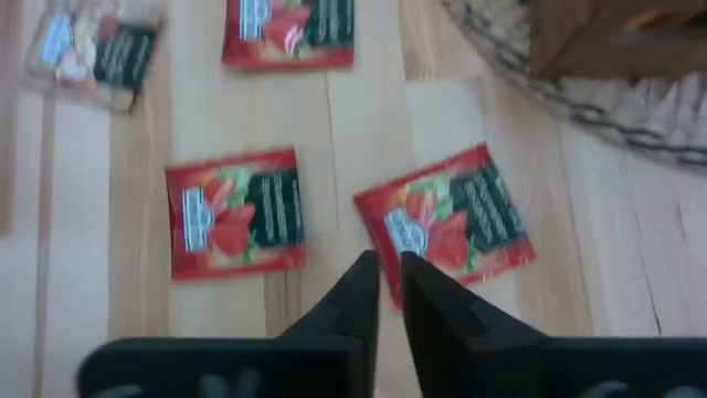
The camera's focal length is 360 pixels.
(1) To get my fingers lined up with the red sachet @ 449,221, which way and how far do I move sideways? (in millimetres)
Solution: right 39
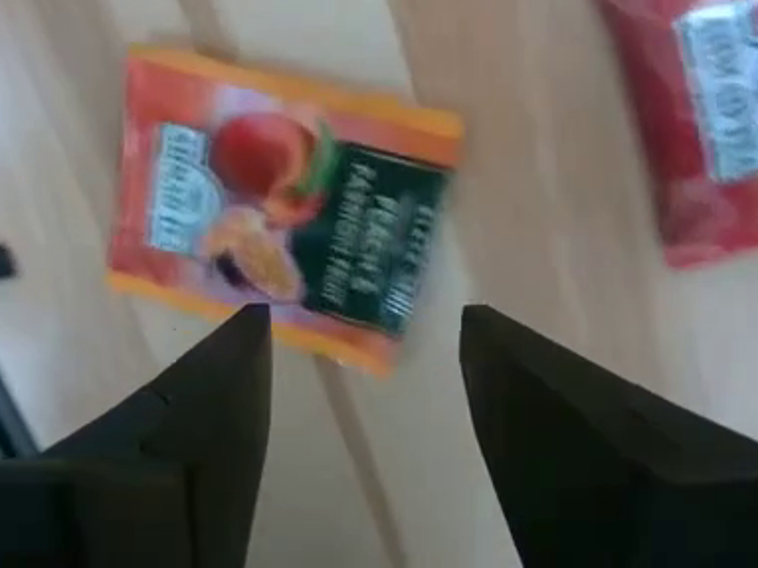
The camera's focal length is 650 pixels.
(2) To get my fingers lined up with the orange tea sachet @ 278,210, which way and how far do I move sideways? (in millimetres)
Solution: left 17
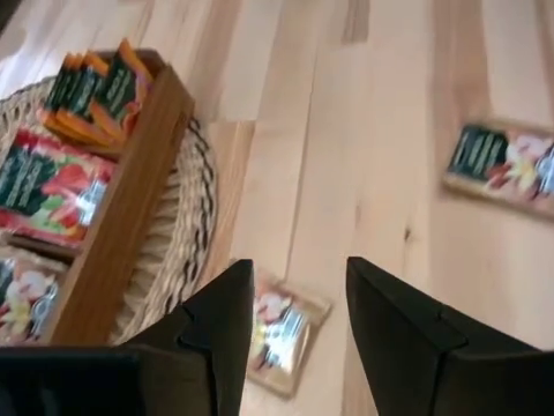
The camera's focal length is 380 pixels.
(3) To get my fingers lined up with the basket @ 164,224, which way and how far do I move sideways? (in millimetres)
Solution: left 91
